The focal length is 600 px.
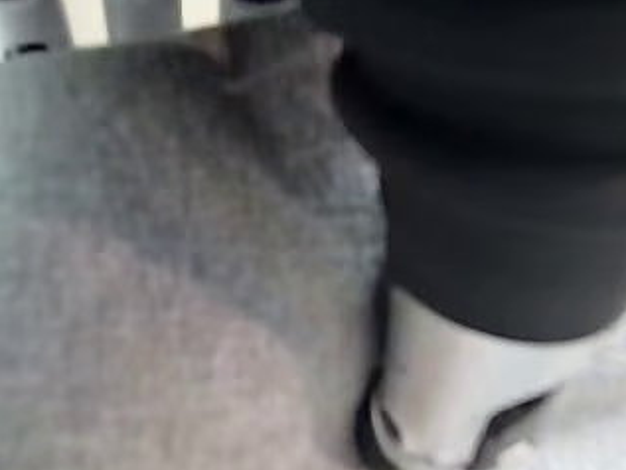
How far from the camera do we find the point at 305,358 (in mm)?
108

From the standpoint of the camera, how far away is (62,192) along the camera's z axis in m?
0.107

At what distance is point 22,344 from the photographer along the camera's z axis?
0.093 m

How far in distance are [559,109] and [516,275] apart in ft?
0.080

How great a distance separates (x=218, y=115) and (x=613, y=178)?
80mm

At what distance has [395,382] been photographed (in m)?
0.098

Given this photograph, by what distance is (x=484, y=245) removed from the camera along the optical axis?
6.9cm

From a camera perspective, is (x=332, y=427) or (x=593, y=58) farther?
(x=332, y=427)

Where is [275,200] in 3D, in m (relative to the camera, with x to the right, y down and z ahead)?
(-0.008, -0.007, 0.118)

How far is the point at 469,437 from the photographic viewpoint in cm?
9.6

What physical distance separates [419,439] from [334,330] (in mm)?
24

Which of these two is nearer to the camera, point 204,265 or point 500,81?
point 500,81

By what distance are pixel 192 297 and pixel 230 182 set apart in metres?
0.026

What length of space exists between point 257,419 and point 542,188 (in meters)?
0.071

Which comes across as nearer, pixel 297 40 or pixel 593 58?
pixel 593 58

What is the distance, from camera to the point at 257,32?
0.402ft

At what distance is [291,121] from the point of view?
121mm

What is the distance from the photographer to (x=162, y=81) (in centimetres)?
12.0

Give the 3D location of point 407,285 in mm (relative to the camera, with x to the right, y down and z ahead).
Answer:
(12, 7, 82)

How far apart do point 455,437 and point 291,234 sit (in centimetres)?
4.6

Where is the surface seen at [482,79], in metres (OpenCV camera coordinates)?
(0.014, -0.013, 0.051)
